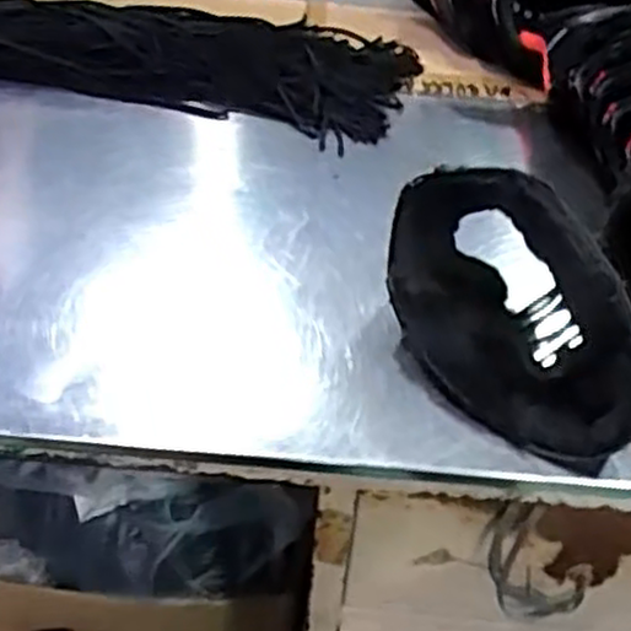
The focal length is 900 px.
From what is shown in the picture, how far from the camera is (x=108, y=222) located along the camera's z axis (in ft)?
2.321

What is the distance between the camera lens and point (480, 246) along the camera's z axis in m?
0.678

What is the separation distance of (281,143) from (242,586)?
44.6 cm

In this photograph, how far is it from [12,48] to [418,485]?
59.5 centimetres

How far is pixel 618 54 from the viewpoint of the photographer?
74.2 cm

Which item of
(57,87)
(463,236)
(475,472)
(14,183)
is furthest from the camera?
(57,87)

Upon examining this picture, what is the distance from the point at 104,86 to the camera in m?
0.838

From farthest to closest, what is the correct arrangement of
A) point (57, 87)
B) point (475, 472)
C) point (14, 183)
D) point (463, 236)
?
point (57, 87), point (14, 183), point (463, 236), point (475, 472)

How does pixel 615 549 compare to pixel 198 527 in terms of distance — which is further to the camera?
pixel 198 527

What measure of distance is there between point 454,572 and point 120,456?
243mm

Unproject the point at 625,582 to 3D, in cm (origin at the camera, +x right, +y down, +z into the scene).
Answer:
(21.1, 18.2, 62.0)

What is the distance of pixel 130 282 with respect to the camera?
2.137 feet

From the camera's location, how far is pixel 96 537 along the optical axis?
0.918m

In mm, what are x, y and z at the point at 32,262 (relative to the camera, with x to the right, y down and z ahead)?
(-215, -41, 674)

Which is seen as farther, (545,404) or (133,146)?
(133,146)

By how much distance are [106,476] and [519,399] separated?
0.508m

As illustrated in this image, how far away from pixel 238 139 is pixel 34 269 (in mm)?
228

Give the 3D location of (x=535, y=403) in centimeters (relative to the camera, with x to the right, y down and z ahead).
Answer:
(13.7, 5.4, 56.2)

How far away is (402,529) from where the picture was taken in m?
0.595

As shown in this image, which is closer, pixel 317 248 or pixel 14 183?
pixel 317 248

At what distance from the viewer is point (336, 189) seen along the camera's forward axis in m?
0.748

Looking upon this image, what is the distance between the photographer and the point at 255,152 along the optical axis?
2.567ft

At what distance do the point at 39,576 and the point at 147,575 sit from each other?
0.386 ft
